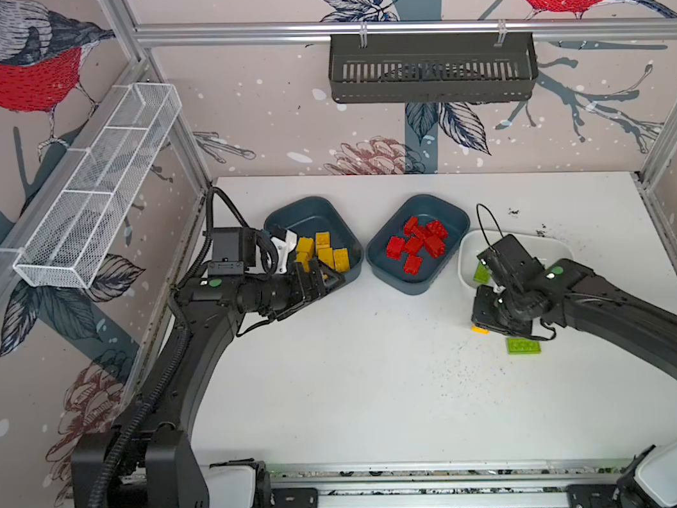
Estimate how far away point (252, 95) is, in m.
1.109
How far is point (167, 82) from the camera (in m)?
1.065
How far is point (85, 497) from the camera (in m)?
0.403
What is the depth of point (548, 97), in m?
1.112
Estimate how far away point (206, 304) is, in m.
0.569
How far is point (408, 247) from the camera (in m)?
1.080
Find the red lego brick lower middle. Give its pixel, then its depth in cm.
(434, 228), 111.2 cm
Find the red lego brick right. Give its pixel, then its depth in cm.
(434, 243), 107.8 cm
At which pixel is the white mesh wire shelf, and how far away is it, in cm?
(98, 182), 81.0 cm
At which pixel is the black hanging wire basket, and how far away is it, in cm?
(363, 68), 97.4 cm
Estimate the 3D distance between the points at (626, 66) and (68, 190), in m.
1.129
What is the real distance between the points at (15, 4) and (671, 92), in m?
1.279
